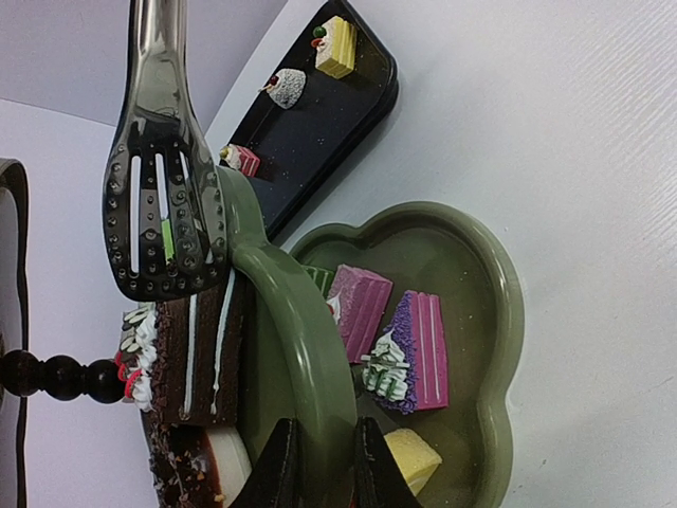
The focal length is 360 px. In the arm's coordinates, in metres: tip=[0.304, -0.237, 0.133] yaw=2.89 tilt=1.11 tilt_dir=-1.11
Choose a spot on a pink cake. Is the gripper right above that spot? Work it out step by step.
Pink cake: pixel (405, 378)
Going straight down, the gripper lands at: (522, 387)
Gap right in the picture ≈ -0.058 m
Gap up in the picture ≈ 0.010 m
Picture right, in the arm's axes = (cos(yaw), sin(yaw)) = (cos(2.89), sin(2.89)) = (-0.969, 0.249)
Picture up, in the arm's axes = (-sin(yaw), cos(yaw)) = (-0.249, -0.969)
Move = gap right * picture right + gap up * picture up = -0.058 * (-0.969, 0.249) + 0.010 * (-0.249, -0.969) = (0.054, -0.024) m
New position = tip + move = (0.304, -0.237) + (0.054, -0.024) = (0.358, -0.261) m
Length of the move = sqrt(0.054^2 + (-0.024)^2) = 0.059 m
Lined up (within 0.02 m)? 0.059 >= 0.02, so no
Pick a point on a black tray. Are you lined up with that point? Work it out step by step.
Black tray: pixel (304, 142)
Going straight down, the gripper lands at: (522, 387)
Gap right in the picture ≈ -0.213 m
Gap up in the picture ≈ 0.260 m
Picture right, in the arm's axes = (cos(yaw), sin(yaw)) = (cos(2.89), sin(2.89)) = (-0.969, 0.249)
Picture up, in the arm's axes = (-sin(yaw), cos(yaw)) = (-0.249, -0.969)
Move = gap right * picture right + gap up * picture up = -0.213 * (-0.969, 0.249) + 0.260 * (-0.249, -0.969) = (0.142, -0.305) m
New position = tip + move = (0.304, -0.237) + (0.142, -0.305) = (0.446, -0.542) m
Length of the move = sqrt(0.142^2 + (-0.305)^2) = 0.336 m
Lined up (within 0.02 m)? 0.336 >= 0.02, so no
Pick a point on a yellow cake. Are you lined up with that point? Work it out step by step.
Yellow cake: pixel (334, 58)
Going straight down, the gripper lands at: (522, 387)
Gap right in the picture ≈ -0.124 m
Gap up in the picture ≈ 0.310 m
Picture right, in the arm's axes = (cos(yaw), sin(yaw)) = (cos(2.89), sin(2.89)) = (-0.969, 0.249)
Picture up, in the arm's axes = (-sin(yaw), cos(yaw)) = (-0.249, -0.969)
Move = gap right * picture right + gap up * picture up = -0.124 * (-0.969, 0.249) + 0.310 * (-0.249, -0.969) = (0.043, -0.331) m
New position = tip + move = (0.304, -0.237) + (0.043, -0.331) = (0.347, -0.568) m
Length of the move = sqrt(0.043^2 + (-0.331)^2) = 0.334 m
Lined up (within 0.02 m)? 0.334 >= 0.02, so no
